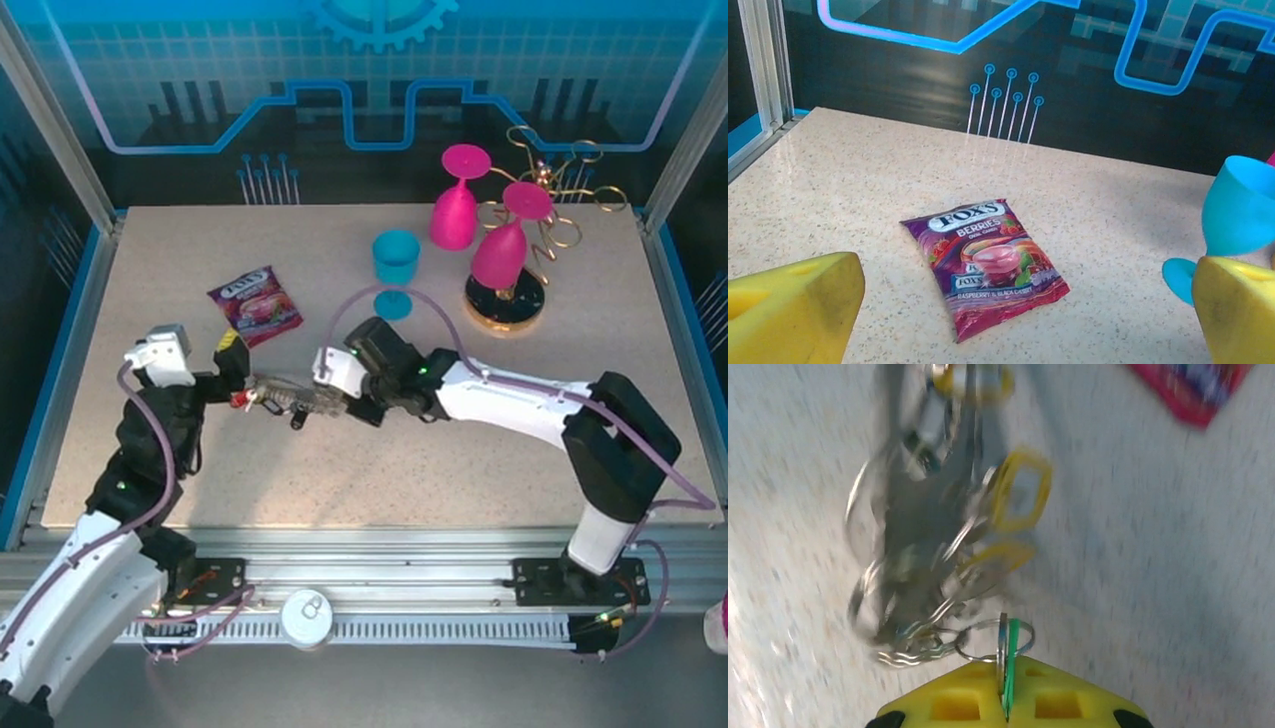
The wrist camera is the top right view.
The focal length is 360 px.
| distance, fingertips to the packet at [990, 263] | 0.295 m. |
